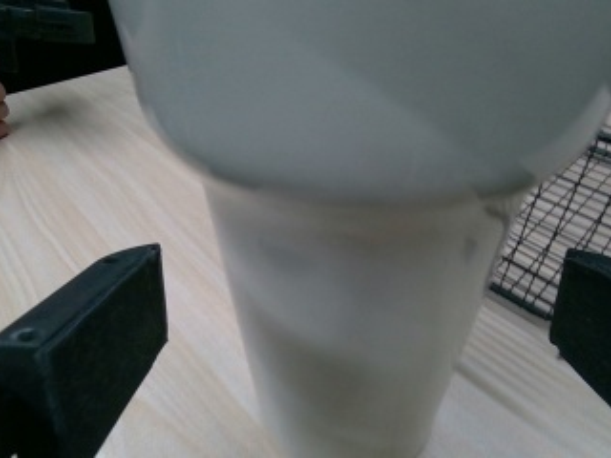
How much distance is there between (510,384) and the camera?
186 millimetres

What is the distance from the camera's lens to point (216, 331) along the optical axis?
0.216m

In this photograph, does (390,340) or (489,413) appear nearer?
(390,340)

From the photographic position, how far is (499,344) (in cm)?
20.2

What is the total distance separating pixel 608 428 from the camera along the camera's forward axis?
16.9cm

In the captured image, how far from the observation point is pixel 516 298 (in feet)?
0.707

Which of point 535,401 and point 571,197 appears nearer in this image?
point 535,401

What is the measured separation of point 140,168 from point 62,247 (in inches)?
3.81

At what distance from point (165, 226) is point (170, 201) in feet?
0.094

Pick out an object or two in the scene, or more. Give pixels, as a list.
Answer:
- tumbler [361,237]

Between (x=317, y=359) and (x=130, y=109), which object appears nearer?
(x=317, y=359)

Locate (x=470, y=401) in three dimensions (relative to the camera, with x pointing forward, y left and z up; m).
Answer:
(0.181, -0.073, -0.076)

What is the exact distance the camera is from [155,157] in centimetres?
35.6

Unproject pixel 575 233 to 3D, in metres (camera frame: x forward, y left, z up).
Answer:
(0.261, -0.174, -0.003)

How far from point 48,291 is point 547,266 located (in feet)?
0.949

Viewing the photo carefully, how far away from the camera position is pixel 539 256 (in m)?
0.244

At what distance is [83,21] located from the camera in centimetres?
35.1

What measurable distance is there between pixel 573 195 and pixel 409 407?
0.236m
